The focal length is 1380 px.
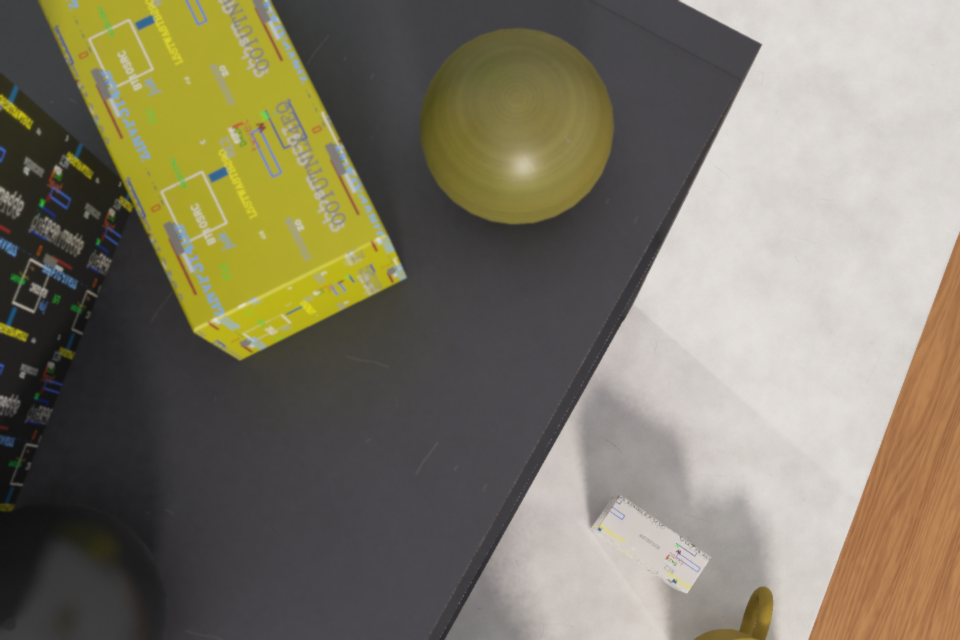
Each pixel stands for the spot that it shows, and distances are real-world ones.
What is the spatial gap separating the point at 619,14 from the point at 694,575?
0.555 meters

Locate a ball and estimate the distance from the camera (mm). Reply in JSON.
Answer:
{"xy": [516, 126], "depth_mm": 440}

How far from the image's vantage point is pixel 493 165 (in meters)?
0.445

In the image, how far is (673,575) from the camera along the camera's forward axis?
38.31 inches

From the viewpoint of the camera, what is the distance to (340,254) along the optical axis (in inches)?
16.83

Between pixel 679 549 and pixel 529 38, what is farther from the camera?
pixel 679 549

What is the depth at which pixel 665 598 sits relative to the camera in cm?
105.4

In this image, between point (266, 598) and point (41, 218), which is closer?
point (41, 218)

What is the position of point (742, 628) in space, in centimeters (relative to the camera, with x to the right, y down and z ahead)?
(19.5, 22.9, 102.3)

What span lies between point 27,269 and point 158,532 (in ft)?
0.361

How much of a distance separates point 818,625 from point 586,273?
1.526m

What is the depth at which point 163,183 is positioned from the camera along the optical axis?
0.433 m

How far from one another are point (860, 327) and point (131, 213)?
0.717 m

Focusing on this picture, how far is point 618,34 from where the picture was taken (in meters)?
0.511

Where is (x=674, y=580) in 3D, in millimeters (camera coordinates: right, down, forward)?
(137, 183, 972)

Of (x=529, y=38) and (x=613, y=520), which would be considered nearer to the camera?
(x=529, y=38)

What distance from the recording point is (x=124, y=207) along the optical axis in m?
0.498

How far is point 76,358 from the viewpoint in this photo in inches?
19.63
